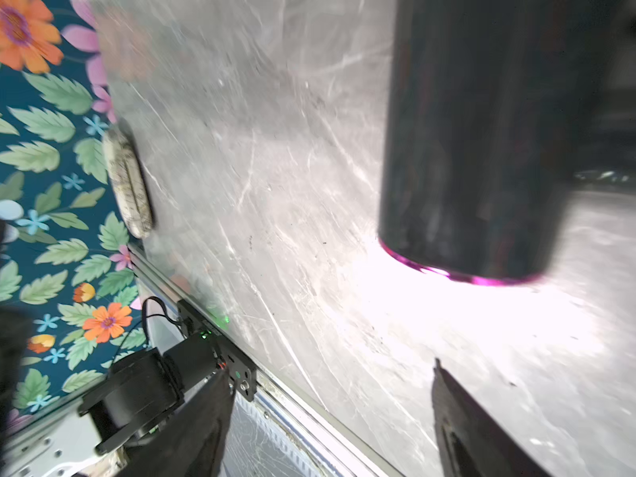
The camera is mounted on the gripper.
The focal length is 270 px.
Operator: Let me know the depth of the surface at x=347, y=159.
Robot: Approx. 19.1 centimetres
Operator: nearer the camera? the surface at x=175, y=427 or the surface at x=400, y=371
Robot: The surface at x=175, y=427
Operator: farther from camera: the surface at x=219, y=311 or the surface at x=619, y=208?
Robot: The surface at x=219, y=311
Operator: Estimate depth: the surface at x=64, y=317.
Robot: Approx. 56.0 centimetres
Operator: The surface at x=219, y=311 is how far from the surface at x=64, y=317?
Robot: Approx. 40.9 centimetres
Operator: How far is the surface at x=43, y=292 from me, looking through this camera?
Robot: Approx. 51.9 centimetres
Operator: Could you tell me how far apart the surface at x=43, y=292 and the surface at x=619, y=208 really are?
Robot: Approx. 77.5 centimetres
